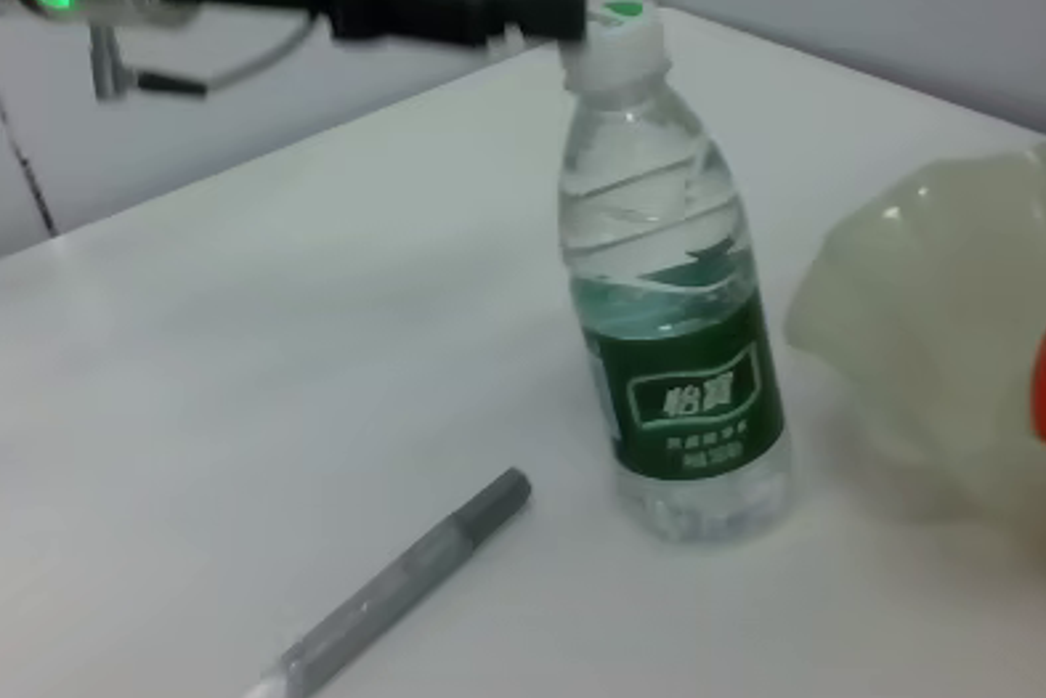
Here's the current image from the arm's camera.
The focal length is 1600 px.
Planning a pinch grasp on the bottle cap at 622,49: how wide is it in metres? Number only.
0.030

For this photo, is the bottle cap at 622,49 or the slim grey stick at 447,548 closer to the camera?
bottle cap

